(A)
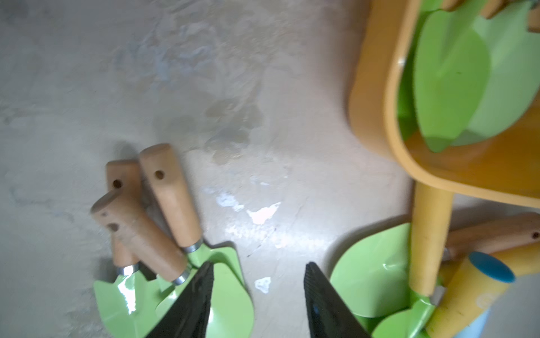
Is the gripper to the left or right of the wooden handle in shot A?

Right

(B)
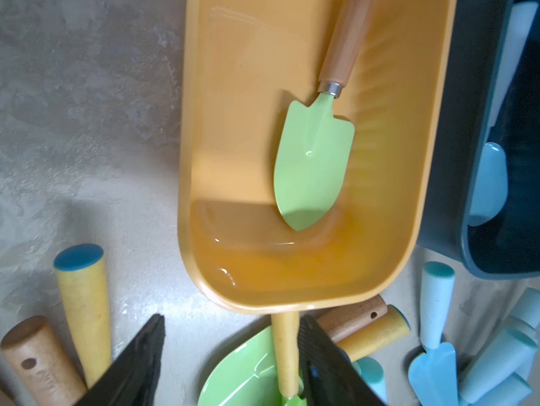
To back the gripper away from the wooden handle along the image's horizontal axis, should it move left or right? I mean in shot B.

Right

